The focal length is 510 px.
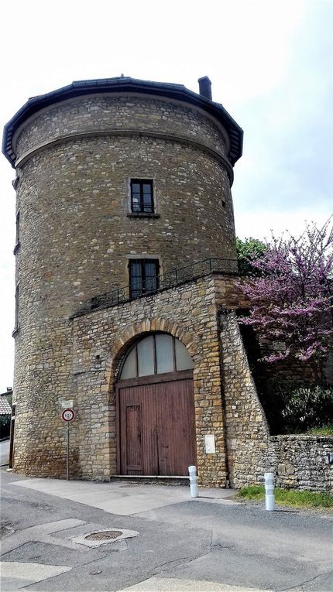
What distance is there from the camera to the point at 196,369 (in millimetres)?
12852

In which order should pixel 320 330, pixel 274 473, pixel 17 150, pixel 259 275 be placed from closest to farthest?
pixel 274 473 → pixel 320 330 → pixel 259 275 → pixel 17 150

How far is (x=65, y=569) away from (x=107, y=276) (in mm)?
11850

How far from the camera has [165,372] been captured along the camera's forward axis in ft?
46.2

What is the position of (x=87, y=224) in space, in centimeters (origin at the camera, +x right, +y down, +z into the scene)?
(-280, -254, 1794)

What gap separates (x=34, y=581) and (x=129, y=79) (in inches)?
662

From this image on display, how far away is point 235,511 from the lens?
8844mm

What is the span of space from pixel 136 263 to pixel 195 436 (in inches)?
274

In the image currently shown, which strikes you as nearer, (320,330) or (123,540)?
(123,540)

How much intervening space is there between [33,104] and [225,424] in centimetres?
1405

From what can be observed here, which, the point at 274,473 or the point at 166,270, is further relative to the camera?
the point at 166,270

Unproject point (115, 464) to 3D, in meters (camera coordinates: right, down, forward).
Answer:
(-1.48, 4.92, 14.81)

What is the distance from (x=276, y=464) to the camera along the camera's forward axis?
10.3 m

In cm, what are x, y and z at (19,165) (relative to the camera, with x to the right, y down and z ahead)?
(-594, -530, 2056)

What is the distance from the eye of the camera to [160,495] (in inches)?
447

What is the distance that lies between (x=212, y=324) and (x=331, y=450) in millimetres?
4376

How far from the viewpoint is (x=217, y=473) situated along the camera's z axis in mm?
11984

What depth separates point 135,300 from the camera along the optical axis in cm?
1476

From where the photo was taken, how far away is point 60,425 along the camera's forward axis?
16.7 m

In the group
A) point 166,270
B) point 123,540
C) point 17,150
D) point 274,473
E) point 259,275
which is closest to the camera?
point 123,540

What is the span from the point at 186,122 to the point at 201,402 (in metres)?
11.5

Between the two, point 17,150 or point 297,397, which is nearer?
point 297,397

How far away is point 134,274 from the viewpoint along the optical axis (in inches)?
695
